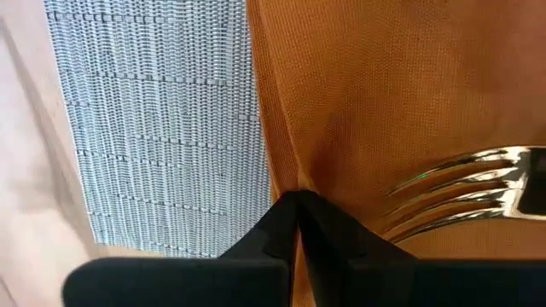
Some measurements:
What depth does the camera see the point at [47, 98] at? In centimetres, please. 9.7 centimetres
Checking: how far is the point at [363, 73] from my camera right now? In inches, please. 3.3 inches
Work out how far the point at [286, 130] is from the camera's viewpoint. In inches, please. 3.7 inches
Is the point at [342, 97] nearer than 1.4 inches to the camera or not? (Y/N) N
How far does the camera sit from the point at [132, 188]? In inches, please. 4.3 inches
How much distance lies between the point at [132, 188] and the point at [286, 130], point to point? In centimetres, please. 6.6 centimetres
